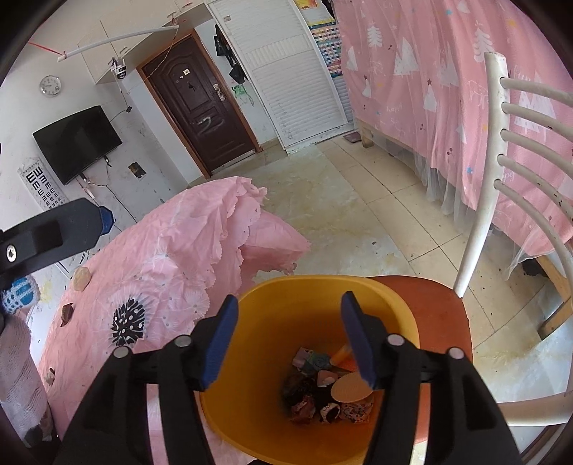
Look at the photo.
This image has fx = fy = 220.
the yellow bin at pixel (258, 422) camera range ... 23.3 cm
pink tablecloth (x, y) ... (168, 272)
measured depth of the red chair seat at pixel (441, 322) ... 31.9 cm
